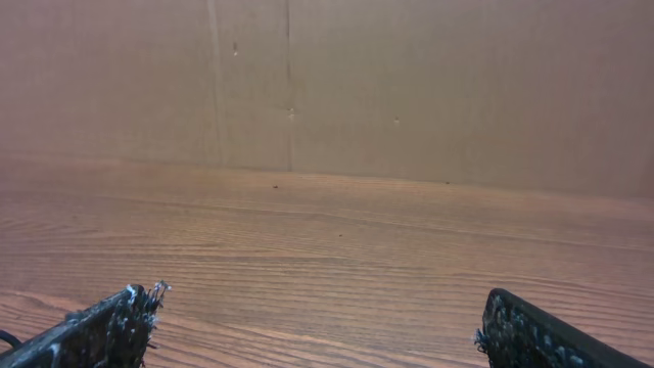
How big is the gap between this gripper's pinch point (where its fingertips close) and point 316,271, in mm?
304

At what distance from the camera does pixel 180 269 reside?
0.393 metres

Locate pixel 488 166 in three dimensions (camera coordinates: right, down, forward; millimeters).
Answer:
(294, -29, 590)

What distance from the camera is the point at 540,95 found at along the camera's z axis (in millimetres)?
530

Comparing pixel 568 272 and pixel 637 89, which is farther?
pixel 637 89

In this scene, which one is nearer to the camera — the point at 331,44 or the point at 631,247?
the point at 631,247

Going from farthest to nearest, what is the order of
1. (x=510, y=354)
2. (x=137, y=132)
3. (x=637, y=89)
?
(x=137, y=132) > (x=637, y=89) > (x=510, y=354)

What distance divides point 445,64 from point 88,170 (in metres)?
0.707

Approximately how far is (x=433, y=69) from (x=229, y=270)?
439 millimetres

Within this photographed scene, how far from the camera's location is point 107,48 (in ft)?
2.067

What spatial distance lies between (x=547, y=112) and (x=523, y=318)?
1.900 ft

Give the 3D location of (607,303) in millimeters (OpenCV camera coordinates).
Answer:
(298, 127, 345)

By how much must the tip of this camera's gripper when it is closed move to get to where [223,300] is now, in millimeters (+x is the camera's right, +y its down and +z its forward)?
(-106, 89, 253)

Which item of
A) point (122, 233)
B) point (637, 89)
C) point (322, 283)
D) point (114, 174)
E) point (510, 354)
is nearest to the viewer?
point (510, 354)

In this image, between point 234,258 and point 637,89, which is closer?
point 234,258

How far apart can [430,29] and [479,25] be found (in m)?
0.073

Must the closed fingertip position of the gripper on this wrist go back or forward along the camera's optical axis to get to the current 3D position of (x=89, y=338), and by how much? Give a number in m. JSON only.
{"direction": "back", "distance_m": 0.029}

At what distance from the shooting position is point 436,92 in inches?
21.94

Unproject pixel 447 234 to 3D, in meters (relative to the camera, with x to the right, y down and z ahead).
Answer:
(0.170, 0.072, 0.458)

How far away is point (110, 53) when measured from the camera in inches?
24.91

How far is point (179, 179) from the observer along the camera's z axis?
2.052ft

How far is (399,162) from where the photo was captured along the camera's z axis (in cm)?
61.6

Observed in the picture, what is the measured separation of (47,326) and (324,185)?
0.413m

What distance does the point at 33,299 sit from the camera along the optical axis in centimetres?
34.8

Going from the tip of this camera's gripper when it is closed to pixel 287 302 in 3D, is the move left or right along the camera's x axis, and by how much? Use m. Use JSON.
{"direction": "left", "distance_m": 0.038}

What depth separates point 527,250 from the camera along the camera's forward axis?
0.425 metres
